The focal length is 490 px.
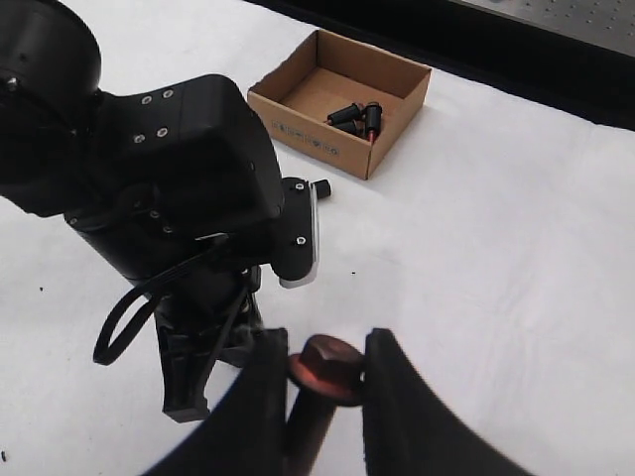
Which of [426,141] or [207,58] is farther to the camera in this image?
[207,58]

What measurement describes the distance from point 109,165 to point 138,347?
0.25 m

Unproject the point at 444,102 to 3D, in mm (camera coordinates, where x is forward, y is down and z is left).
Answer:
(594, -139, -149)

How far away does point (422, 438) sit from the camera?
6.8 centimetres

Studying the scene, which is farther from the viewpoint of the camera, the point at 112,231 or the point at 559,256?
the point at 559,256

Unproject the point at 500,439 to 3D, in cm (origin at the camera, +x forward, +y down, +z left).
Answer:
(37.1, 17.0, -13.5)

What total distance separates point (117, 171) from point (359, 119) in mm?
382

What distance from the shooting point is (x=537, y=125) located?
22.68 inches

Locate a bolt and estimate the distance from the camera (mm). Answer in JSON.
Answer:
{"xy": [325, 370], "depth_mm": 101}

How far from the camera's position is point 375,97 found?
0.59 m

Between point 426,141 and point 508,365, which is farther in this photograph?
point 426,141

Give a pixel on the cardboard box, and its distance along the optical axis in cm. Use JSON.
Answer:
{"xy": [307, 133], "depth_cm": 50.9}

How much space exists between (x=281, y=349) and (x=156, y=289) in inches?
6.83

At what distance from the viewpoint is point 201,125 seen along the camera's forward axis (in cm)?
19.5

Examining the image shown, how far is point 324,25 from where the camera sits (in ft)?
2.28

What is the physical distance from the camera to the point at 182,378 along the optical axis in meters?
0.27

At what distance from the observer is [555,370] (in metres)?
0.40

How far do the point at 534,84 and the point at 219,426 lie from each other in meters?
0.67

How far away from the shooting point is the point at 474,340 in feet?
1.37
